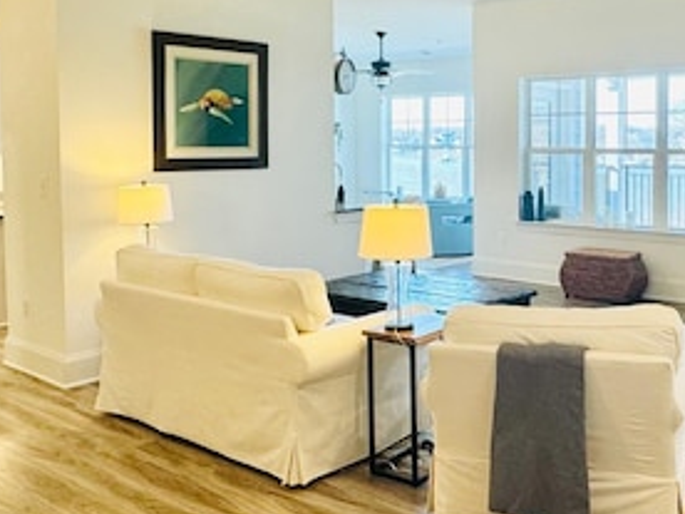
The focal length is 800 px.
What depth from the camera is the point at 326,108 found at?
642cm

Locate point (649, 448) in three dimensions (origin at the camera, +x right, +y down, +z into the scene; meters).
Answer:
(1.08, 0.67, 2.75)

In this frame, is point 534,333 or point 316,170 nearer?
point 534,333

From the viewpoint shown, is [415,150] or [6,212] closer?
[6,212]

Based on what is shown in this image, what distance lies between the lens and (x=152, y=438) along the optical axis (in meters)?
4.29

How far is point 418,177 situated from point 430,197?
0.52 m

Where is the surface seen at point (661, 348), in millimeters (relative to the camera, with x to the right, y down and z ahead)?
(1126, 323, 2716)

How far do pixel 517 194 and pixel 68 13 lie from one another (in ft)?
15.8

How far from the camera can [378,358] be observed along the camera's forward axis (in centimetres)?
375

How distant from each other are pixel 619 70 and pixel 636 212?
1.37 meters

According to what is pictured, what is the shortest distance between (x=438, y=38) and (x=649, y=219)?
459cm

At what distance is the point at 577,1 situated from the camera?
7379 mm

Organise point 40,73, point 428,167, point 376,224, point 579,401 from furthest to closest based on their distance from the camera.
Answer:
1. point 428,167
2. point 40,73
3. point 376,224
4. point 579,401

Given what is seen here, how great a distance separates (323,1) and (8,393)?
11.4ft

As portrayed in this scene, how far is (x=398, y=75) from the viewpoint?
12.6 metres

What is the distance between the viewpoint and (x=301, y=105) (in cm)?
626

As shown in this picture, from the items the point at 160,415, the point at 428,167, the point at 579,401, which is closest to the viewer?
the point at 579,401

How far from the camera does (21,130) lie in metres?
5.39

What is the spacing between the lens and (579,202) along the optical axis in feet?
25.6

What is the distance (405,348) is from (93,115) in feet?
8.44

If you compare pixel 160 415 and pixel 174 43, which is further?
pixel 174 43

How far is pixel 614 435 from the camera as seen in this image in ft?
9.17

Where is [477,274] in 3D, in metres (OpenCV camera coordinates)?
(1.49, 0.17, 8.59)
